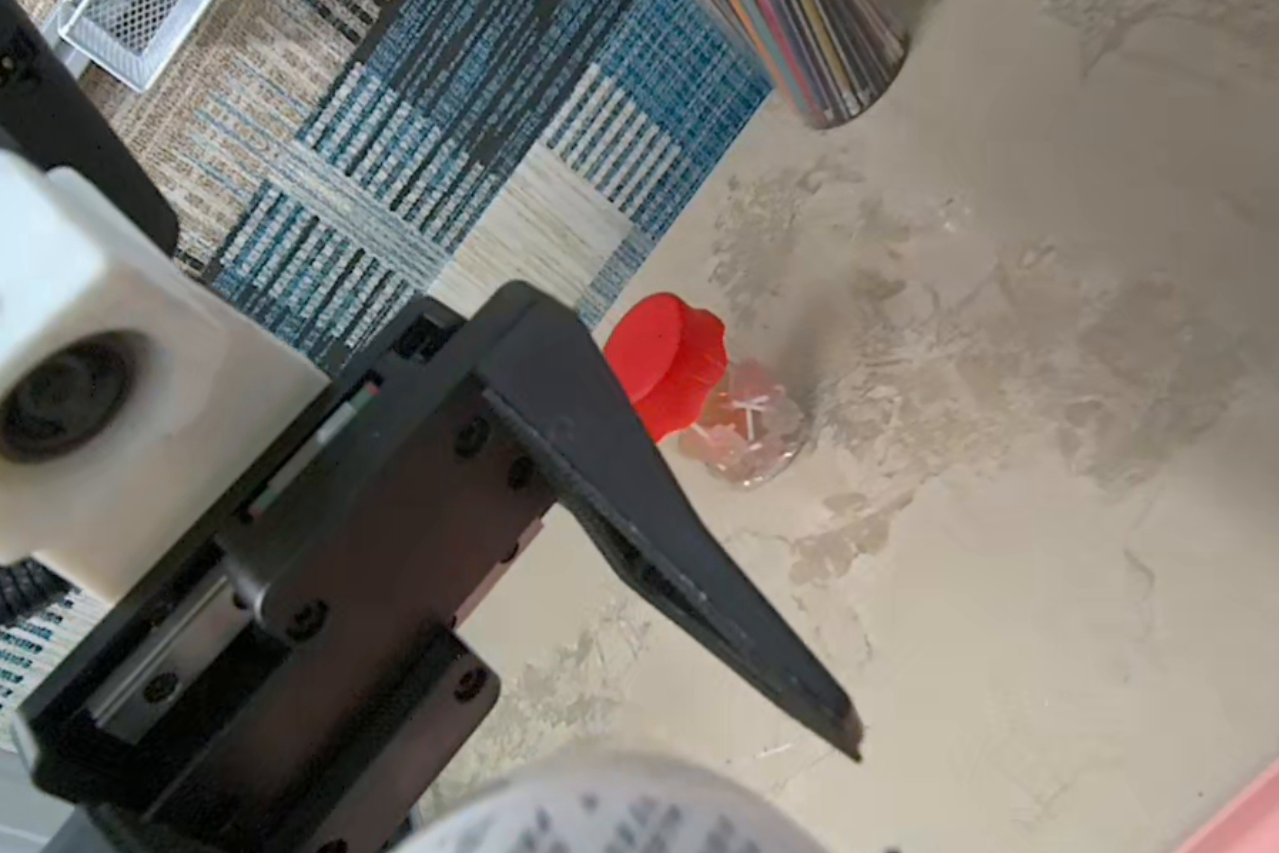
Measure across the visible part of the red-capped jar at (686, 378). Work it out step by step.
Actual size ≈ 11.4 cm
Edges: (626, 312), (773, 472)
Apparent size = √((773 - 626)² + (472 - 312)²) = 217 px
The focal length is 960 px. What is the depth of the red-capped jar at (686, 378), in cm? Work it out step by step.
Depth = focal length · actual size / apparent size = 960 · 11.4 / 217 = 50.4 cm
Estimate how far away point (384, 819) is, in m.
0.18
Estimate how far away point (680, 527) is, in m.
0.16
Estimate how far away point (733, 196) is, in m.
0.70
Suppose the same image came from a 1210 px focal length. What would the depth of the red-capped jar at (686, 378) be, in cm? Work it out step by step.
Depth = focal length · actual size / apparent size = 1210 · 11.4 / 217 = 63.6 cm
